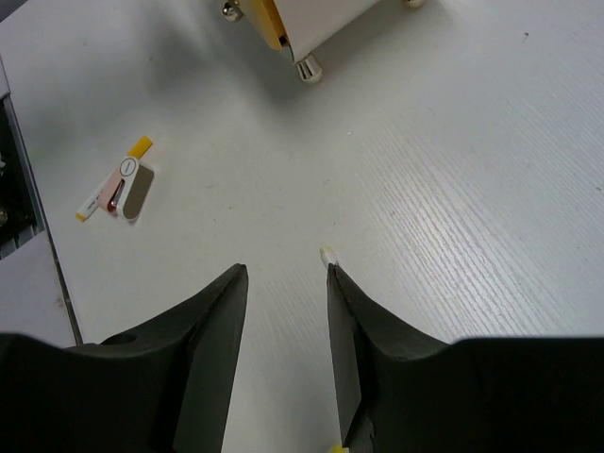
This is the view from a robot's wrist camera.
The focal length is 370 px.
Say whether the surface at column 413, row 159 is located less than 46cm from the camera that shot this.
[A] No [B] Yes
[B] Yes
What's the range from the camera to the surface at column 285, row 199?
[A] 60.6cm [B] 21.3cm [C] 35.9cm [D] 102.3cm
[C] 35.9cm
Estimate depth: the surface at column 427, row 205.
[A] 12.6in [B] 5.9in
[A] 12.6in
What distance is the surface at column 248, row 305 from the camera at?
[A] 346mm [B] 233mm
[A] 346mm
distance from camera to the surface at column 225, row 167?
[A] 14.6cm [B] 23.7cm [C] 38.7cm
[C] 38.7cm
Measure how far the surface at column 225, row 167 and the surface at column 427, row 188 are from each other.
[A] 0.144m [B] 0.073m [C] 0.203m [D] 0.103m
[C] 0.203m
